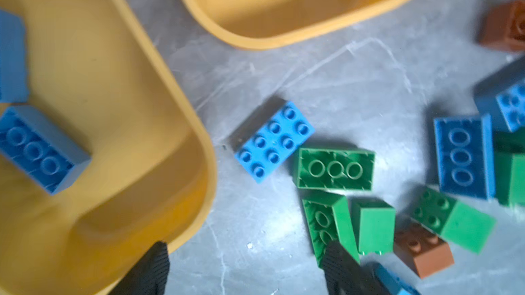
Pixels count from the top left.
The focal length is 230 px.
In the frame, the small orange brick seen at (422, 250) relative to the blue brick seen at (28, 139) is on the right.
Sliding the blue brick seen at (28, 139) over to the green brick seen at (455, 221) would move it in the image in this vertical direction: down.
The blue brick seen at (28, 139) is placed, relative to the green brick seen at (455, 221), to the left in this shot.
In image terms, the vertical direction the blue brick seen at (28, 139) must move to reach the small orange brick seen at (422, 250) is down.
